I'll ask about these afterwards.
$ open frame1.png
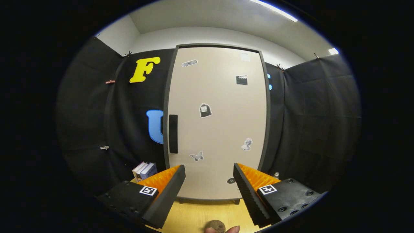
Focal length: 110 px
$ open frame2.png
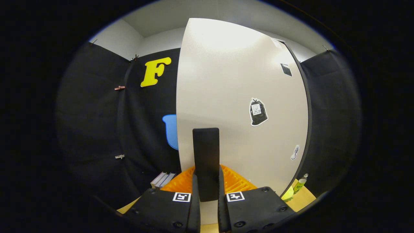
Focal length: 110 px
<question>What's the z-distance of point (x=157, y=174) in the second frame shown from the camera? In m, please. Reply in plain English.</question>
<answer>Estimated at 0.747 m.</answer>
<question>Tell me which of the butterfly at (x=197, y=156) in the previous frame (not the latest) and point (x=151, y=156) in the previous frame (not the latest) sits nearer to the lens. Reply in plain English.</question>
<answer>The butterfly at (x=197, y=156) in the previous frame (not the latest) is in front.</answer>
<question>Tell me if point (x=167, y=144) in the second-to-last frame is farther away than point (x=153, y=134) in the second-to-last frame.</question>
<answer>No</answer>
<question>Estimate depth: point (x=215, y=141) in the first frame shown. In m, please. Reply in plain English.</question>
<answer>It's roughly 0.384 m from the lens.</answer>
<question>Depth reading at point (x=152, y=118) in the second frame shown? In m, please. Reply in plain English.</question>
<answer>About 0.761 m.</answer>
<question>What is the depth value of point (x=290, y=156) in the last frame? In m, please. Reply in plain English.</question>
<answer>Roughly 0.216 m from the viewpoint.</answer>
